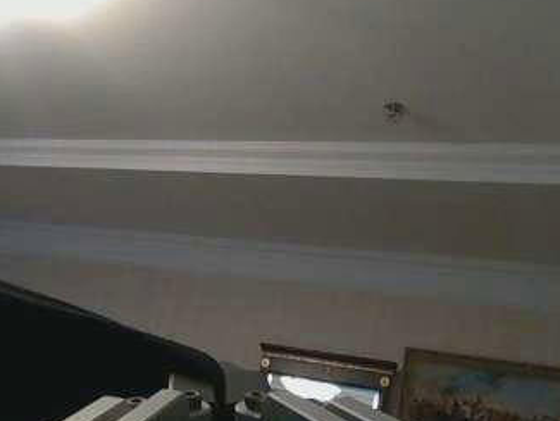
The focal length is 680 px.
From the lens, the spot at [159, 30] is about 2.42 m away.
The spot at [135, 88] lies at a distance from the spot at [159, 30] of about 0.47 m.
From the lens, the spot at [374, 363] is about 3.47 m away.
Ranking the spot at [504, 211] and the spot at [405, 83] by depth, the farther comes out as the spot at [504, 211].
